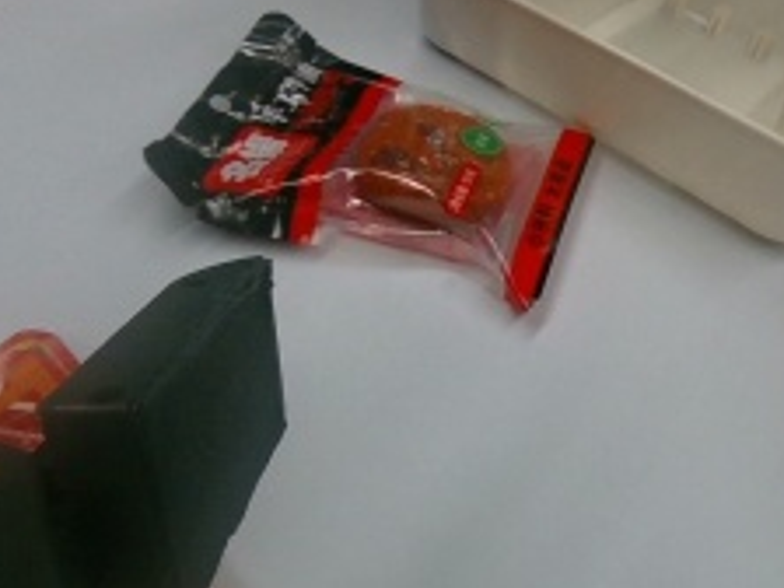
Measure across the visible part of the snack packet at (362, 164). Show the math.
Physical size ≈ 15.5 cm
Edges: (198, 99), (559, 242)
Size in pixels = √((559 - 198)² + (242 - 99)²) = 388 px
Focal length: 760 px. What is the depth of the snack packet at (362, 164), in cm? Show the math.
Distance from the camera = focal length × physical size / size in pixels = 760 × 15.5 / 388 = 30.4 cm
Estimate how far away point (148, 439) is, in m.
0.07
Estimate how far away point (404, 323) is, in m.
0.27
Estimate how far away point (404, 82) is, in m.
0.34
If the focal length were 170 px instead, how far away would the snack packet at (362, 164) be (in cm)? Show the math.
Distance from the camera = focal length × physical size / size in pixels = 170 × 15.5 / 388 = 6.8 cm
